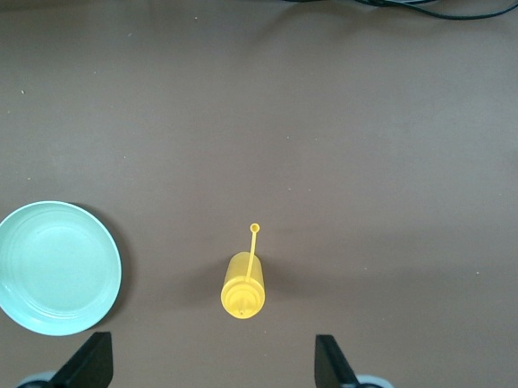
Q: Which way is the yellow squeeze bottle, left or right of the gripper jaws?
A. left B. right
A: B
Q: Is the mint-green plate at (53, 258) within a radius of 30 cm around the gripper fingertips?
A. No B. Yes
A: A
Q: how much further forward from fingertips to the yellow squeeze bottle
A. 10.2 cm B. 19.9 cm
A: B
